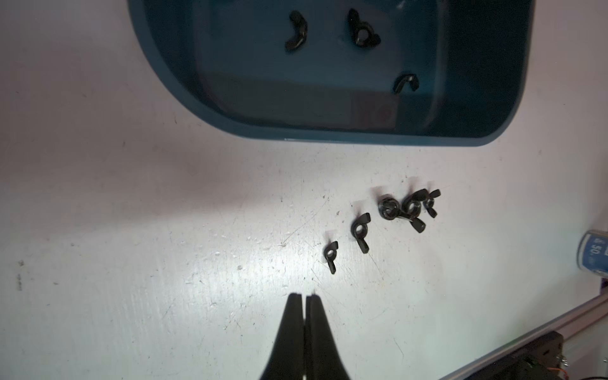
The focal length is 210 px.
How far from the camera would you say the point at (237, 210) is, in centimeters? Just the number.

16.4

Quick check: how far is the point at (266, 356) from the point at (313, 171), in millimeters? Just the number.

156

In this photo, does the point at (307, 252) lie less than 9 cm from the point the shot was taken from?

No

